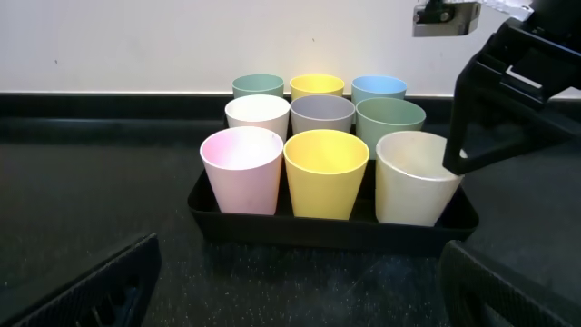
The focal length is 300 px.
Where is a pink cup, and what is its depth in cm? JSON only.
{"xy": [241, 151], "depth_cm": 30.6}
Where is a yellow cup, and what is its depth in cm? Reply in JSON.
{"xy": [325, 153], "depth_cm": 30.9}
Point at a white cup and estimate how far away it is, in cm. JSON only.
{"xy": [416, 184], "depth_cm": 24.7}
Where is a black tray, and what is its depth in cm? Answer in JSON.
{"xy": [358, 234], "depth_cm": 27.3}
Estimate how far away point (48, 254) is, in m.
0.284
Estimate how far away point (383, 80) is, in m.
0.426
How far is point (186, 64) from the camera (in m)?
0.483
